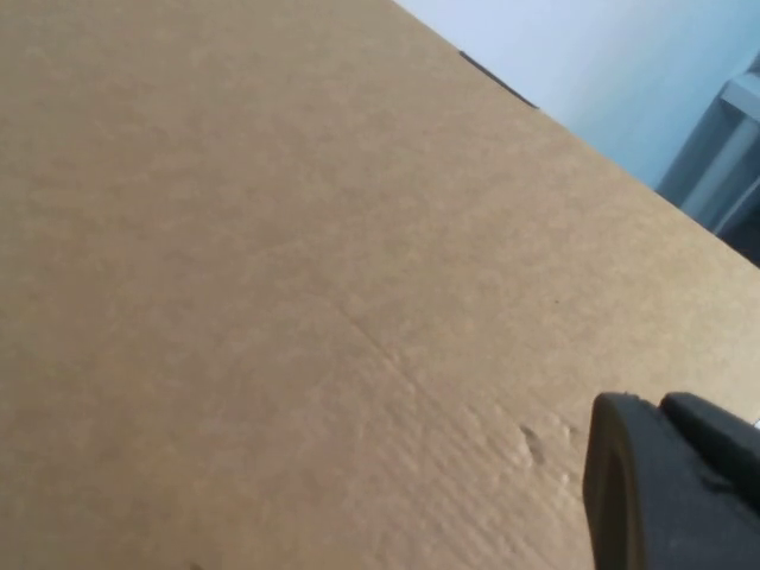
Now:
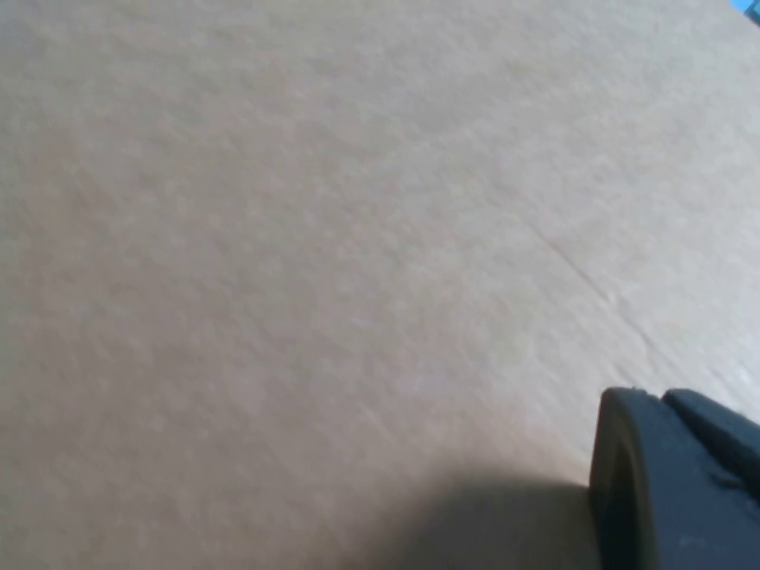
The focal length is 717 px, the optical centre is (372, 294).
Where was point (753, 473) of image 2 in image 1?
on the gripper
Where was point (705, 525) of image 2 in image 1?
on the gripper
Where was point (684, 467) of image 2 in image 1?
on the gripper
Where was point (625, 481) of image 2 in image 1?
on the gripper
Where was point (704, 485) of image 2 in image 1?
on the gripper
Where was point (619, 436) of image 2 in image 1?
on the gripper
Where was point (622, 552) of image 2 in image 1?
on the gripper
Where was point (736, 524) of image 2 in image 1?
on the gripper
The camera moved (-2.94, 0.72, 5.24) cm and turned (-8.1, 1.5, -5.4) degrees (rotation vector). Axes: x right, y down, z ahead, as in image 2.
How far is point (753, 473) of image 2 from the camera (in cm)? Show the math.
In image 1: it moves with the camera, so can't triangulate
Estimated depth: about 8.8 cm
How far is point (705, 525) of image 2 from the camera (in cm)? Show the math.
In image 1: it moves with the camera, so can't triangulate
Estimated depth: about 7.7 cm
